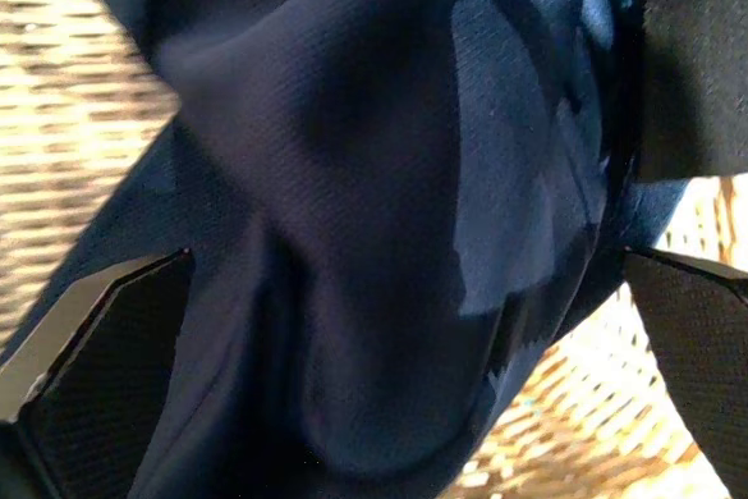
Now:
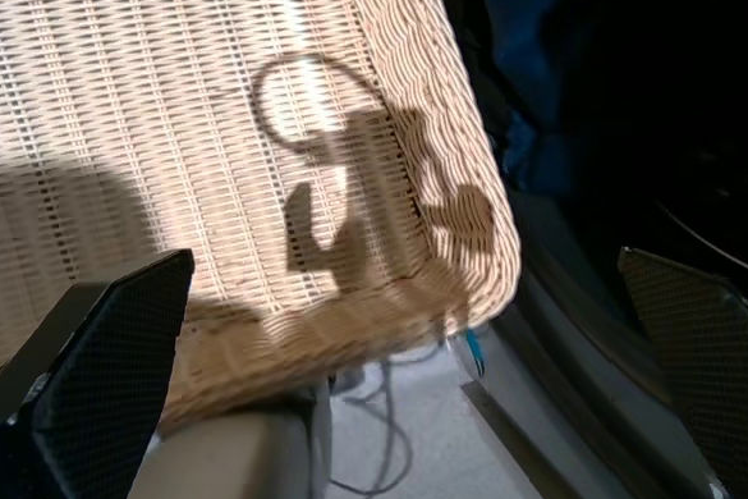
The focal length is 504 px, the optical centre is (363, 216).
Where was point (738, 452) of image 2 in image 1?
on the gripper
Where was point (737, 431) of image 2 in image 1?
on the gripper
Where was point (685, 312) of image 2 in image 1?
on the gripper
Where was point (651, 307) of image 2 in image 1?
on the gripper
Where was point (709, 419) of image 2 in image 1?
on the gripper
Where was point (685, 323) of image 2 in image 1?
on the gripper
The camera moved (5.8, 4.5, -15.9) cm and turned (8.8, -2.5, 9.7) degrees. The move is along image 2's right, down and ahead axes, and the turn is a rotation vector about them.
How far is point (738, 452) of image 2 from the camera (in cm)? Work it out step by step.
In image 1: it moves with the camera, so can't triangulate
Estimated depth: about 7.6 cm
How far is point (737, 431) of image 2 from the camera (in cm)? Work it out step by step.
In image 1: it moves with the camera, so can't triangulate
Estimated depth: about 7.6 cm
